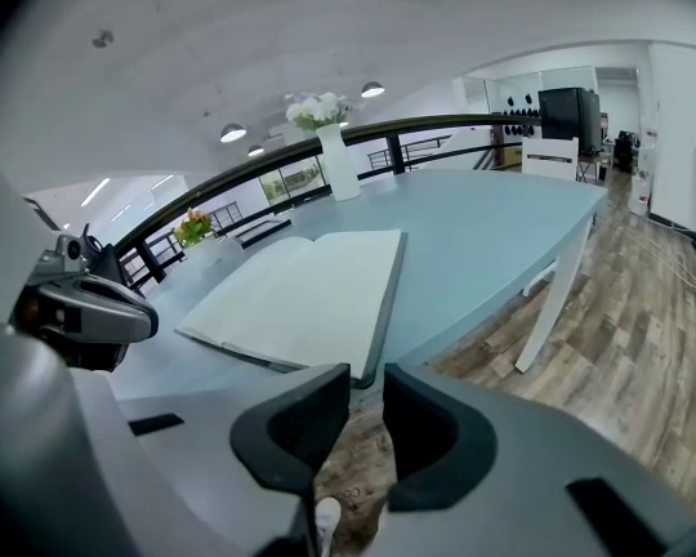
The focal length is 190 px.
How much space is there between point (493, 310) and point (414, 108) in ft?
18.909

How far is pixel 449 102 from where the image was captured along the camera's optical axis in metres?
2.851

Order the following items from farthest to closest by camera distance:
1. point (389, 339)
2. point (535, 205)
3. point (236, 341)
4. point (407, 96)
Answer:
point (407, 96) > point (535, 205) > point (236, 341) > point (389, 339)

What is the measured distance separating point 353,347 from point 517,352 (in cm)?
100.2

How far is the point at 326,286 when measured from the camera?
0.205 meters

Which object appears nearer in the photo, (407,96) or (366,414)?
(366,414)

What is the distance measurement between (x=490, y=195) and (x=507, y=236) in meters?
0.185

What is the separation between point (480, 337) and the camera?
32.90 inches

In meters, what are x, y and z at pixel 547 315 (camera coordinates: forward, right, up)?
(0.443, 0.647, -0.132)

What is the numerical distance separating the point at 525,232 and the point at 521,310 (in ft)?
3.373

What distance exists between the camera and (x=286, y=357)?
0.143m

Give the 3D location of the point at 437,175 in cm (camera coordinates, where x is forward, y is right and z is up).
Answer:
(56.9, 30.0, 35.2)

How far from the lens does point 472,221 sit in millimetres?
232

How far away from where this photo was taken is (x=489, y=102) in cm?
271.9

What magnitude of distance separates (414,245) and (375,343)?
143 mm

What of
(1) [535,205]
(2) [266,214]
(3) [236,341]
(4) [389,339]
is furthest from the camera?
(2) [266,214]

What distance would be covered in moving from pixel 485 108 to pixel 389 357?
5618 millimetres

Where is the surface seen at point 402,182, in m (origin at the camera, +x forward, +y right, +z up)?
(0.606, 0.184, 0.332)

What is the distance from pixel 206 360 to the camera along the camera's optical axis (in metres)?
0.169

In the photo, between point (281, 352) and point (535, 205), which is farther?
point (535, 205)

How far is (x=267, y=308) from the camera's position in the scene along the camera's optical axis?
0.205 metres

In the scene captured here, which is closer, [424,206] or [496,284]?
[496,284]

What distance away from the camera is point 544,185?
10.81 inches
